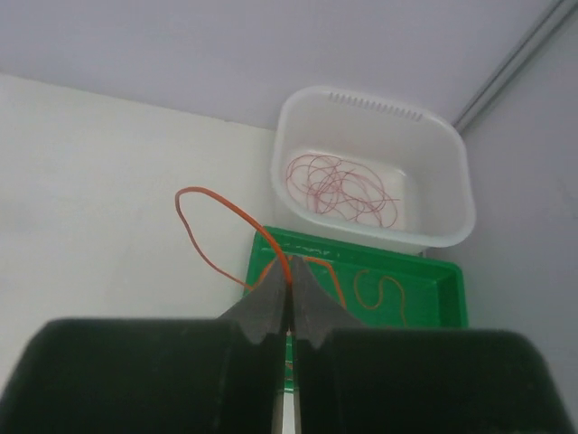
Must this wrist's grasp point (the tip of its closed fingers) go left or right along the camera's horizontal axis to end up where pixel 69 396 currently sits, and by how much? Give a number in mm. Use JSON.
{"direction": "left", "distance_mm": 17}

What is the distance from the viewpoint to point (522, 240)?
19.94 inches

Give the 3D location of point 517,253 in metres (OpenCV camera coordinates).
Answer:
(0.333, 0.046, 0.510)

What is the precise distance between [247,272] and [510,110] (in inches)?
20.52

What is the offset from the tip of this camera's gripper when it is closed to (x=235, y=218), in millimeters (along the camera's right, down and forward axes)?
(-102, -24, 517)

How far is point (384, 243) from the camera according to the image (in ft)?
1.97

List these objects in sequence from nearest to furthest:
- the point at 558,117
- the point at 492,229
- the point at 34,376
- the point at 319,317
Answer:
the point at 34,376
the point at 319,317
the point at 558,117
the point at 492,229

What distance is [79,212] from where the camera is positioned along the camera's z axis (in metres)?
0.61

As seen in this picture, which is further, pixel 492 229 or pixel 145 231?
pixel 145 231

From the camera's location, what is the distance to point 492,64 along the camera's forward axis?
584 mm

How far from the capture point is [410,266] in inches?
25.28

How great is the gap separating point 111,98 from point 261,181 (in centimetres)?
37.1

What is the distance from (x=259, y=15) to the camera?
557mm

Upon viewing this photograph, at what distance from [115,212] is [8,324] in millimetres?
227

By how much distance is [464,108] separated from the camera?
2.193 ft

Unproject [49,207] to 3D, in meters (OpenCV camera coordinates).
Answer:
(-0.420, -0.025, 0.608)

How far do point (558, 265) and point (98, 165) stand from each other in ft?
2.48

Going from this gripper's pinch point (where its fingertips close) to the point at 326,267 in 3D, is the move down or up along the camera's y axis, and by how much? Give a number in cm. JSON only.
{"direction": "down", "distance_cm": 6.6}

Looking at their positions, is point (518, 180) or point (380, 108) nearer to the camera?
point (518, 180)

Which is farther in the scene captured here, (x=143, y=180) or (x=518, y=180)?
(x=143, y=180)

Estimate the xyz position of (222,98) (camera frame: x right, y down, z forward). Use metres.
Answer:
(-0.137, -0.252, 0.716)

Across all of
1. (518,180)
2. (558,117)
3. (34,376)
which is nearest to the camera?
(34,376)

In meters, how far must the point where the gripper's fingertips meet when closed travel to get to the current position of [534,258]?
0.47

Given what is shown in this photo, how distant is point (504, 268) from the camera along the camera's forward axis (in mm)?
533

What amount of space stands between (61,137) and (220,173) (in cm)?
31.3

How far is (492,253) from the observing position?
564 mm

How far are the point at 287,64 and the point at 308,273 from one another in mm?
598
